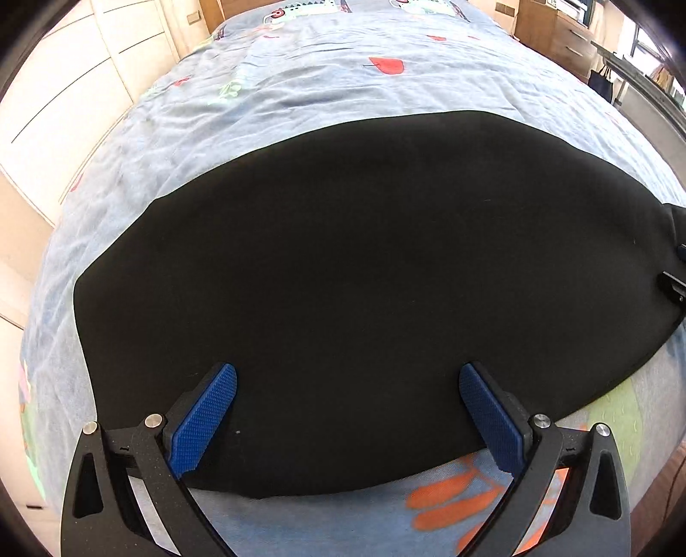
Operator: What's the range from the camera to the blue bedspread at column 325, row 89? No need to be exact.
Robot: 8 in
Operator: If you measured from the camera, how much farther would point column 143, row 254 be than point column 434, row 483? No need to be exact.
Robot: 2 in
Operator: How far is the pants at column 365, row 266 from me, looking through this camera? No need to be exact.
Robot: 5 in
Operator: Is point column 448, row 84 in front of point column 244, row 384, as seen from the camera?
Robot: No
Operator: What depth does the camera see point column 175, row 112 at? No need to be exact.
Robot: 10 in
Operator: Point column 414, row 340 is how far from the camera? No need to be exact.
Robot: 5 in
